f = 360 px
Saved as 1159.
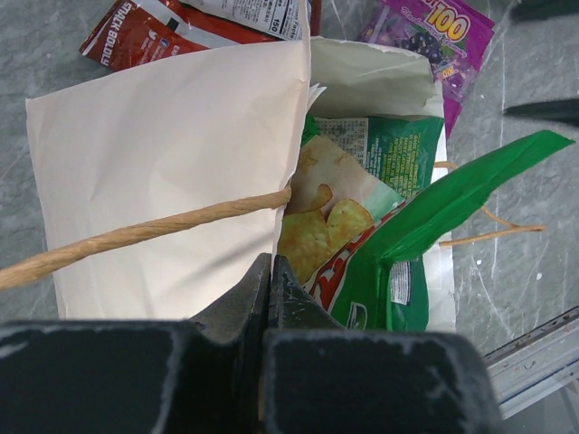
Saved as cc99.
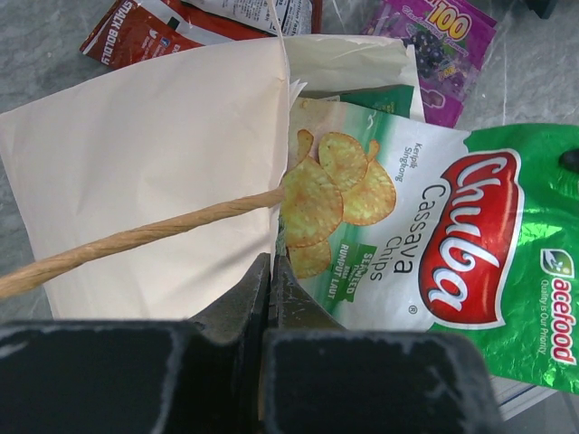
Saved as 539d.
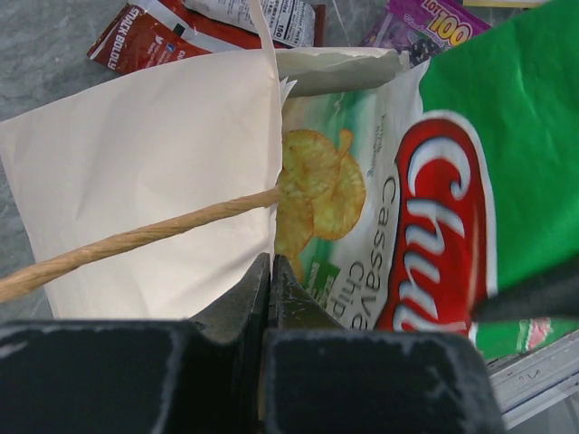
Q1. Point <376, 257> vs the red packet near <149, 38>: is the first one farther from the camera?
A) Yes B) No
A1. B

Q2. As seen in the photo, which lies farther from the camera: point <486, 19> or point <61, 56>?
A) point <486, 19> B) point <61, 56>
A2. A

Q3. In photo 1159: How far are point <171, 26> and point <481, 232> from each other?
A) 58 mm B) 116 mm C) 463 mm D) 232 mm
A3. C

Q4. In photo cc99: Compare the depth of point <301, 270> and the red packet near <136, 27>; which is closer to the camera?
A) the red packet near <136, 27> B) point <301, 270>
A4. B

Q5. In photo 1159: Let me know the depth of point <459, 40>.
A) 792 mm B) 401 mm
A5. B

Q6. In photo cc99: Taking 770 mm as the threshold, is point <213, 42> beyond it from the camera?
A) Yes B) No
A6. B

